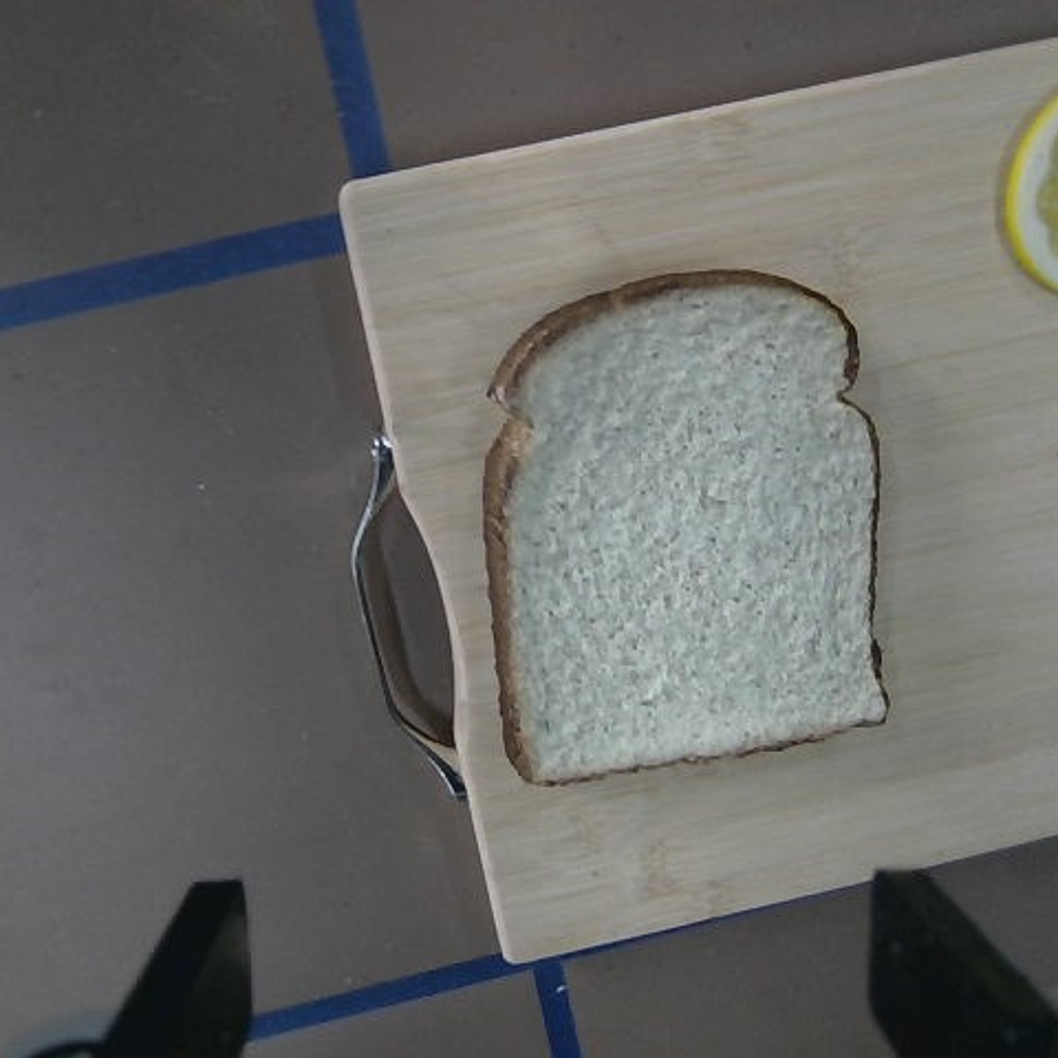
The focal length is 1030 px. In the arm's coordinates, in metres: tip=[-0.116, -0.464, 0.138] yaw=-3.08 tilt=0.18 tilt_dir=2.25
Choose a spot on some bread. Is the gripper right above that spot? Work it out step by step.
Bread: pixel (679, 501)
Spot straight below the gripper: (469, 617)
Error right in the image ≈ 0.055 m
Error up in the image ≈ 0.034 m
Image right, in the arm's axes = (cos(yaw), sin(yaw)) = (cos(-3.08), sin(-3.08)) = (-0.998, -0.062)
Image up, in the arm's axes = (-sin(yaw), cos(yaw)) = (0.062, -0.998)
Move = error right × image right + error up × image up = 0.055 × (-0.998, -0.062) + 0.034 × (0.062, -0.998) = (-0.053, -0.037) m
New position = tip + move = (-0.116, -0.464) + (-0.053, -0.037) = (-0.169, -0.501) m
Distance to move = √((-0.053)² + (-0.037)²) = 0.065 m
Lined up (within 0.02 m)? 0.065 ≥ 0.02, so no
